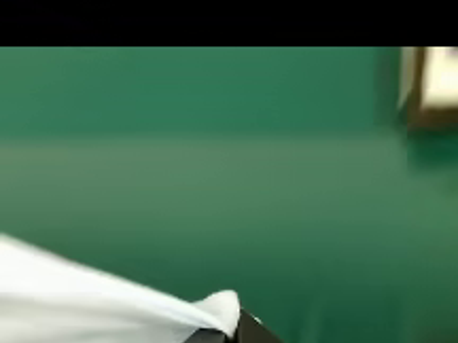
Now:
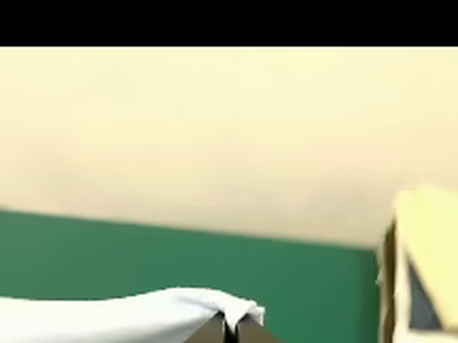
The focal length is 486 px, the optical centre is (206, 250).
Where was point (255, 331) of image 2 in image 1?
on the gripper
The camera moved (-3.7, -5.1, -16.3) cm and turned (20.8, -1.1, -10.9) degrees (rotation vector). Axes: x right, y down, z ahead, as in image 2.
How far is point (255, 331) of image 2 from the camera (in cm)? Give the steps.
In image 1: it moves with the camera, so can't triangulate
Depth by eye ≈ 15.1 cm
